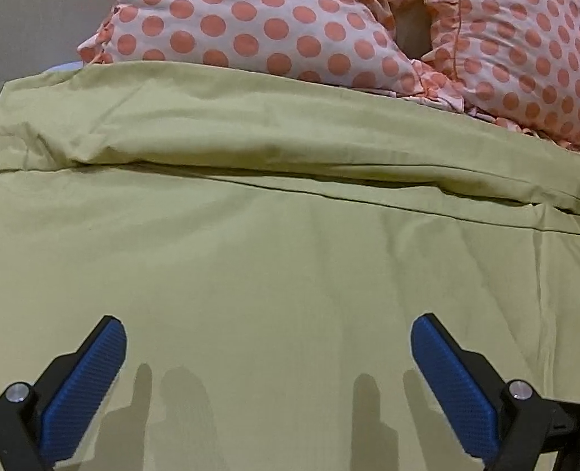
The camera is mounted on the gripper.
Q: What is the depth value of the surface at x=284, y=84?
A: ~0.345 metres
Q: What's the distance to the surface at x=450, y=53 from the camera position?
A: ~0.421 metres
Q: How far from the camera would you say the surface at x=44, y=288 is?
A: ~0.140 metres
